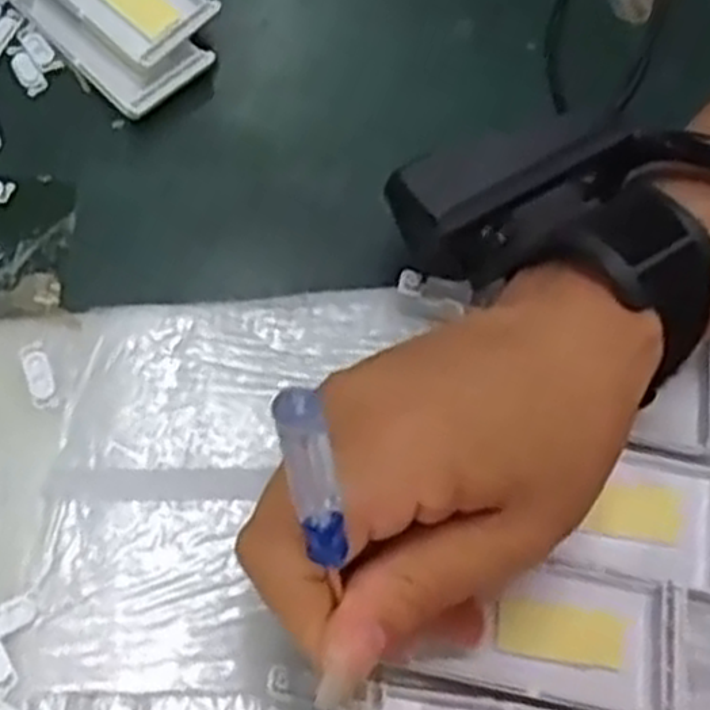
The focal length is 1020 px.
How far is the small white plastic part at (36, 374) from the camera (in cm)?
32.8
